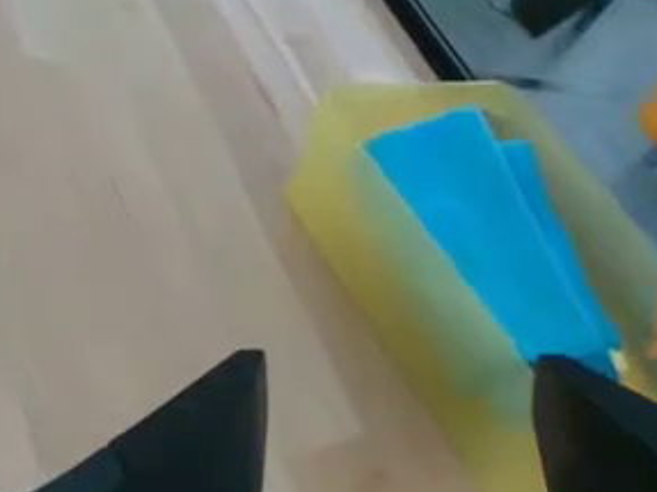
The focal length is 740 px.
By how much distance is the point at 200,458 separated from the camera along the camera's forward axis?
0.070m

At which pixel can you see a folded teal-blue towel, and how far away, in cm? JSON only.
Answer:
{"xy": [495, 236], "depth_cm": 38.1}

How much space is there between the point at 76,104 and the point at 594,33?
3972mm

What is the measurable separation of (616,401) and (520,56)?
10.899 ft

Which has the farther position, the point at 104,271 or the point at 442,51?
the point at 442,51

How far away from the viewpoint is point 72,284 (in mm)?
312

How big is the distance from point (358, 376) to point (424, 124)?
5.62 inches

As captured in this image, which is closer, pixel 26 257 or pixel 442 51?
pixel 26 257

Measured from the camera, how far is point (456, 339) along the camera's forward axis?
350mm

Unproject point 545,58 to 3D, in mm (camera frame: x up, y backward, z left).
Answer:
(840, -3320, -975)

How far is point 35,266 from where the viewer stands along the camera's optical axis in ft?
1.014

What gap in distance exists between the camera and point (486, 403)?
342 millimetres

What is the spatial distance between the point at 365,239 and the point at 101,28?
0.653 feet

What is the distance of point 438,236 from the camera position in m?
0.378

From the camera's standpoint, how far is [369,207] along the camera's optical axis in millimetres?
374

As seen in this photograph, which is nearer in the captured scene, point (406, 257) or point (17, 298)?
point (17, 298)

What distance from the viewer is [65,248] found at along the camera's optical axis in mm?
323

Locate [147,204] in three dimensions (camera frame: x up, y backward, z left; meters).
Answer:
(0.020, -0.363, 0.087)
